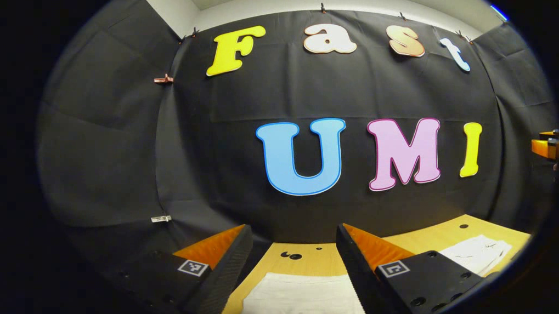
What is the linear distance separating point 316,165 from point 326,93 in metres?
0.32

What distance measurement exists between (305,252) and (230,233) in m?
0.73

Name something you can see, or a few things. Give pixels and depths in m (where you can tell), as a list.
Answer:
- wooden table [318, 259]: 0.633 m
- trousers [474, 252]
- black booth wall [330, 167]: 0.629 m

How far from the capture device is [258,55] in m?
0.71

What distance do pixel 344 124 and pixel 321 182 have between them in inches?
10.36

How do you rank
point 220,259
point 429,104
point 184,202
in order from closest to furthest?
point 220,259, point 429,104, point 184,202

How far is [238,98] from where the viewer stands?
0.73 metres

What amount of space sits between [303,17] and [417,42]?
0.65 meters

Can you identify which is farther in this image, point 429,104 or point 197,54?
point 197,54

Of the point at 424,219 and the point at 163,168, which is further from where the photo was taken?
the point at 163,168

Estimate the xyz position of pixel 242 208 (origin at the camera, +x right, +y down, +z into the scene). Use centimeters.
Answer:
(-17.2, 26.6, 75.5)

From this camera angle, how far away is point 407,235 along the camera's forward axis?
63.8cm

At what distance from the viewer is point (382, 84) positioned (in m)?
0.58

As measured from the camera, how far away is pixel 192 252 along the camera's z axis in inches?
3.61

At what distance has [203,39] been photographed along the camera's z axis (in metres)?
0.81

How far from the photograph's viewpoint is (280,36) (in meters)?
0.69

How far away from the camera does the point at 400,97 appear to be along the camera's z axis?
56.5cm

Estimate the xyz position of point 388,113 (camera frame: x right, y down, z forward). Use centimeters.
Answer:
(42.9, -19.2, 58.1)
